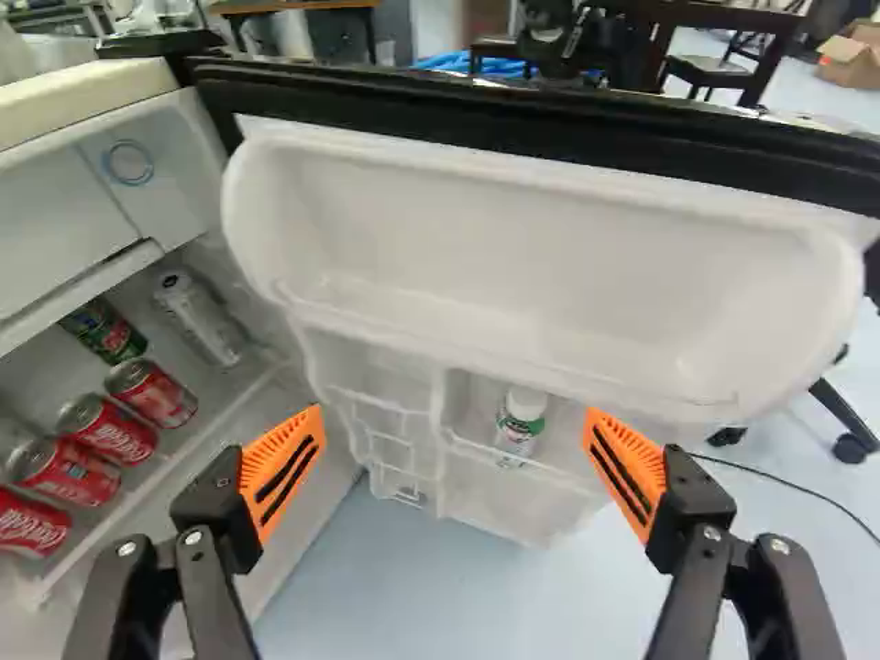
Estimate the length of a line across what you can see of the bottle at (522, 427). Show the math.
True span ≈ 4.6 cm
Endpoints: (497, 425), (542, 430)
Apparent span = √((542 − 497)² + (430 − 425)²) = 45 px
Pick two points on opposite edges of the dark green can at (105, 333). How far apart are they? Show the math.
True span ≈ 6.4 cm
Endpoints: (90, 349), (121, 316)
Apparent span = √((121 − 90)² + (349 − 316)²) = 45 px
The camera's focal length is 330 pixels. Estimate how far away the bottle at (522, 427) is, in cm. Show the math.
Depth = focal length × true span ÷ apparent span = 330 × 4.6 ÷ 45 = 33.7 cm
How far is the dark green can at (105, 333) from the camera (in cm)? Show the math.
Depth = focal length × true span ÷ apparent span = 330 × 6.4 ÷ 45 = 46.9 cm
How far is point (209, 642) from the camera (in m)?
0.076
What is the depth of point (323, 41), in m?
2.420
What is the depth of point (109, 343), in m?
0.493
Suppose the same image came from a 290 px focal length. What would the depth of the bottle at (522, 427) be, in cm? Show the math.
Depth = focal length × true span ÷ apparent span = 290 × 4.6 ÷ 45 = 29.6 cm
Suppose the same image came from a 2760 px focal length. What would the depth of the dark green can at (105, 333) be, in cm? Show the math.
Depth = focal length × true span ÷ apparent span = 2760 × 6.4 ÷ 45 = 392.5 cm
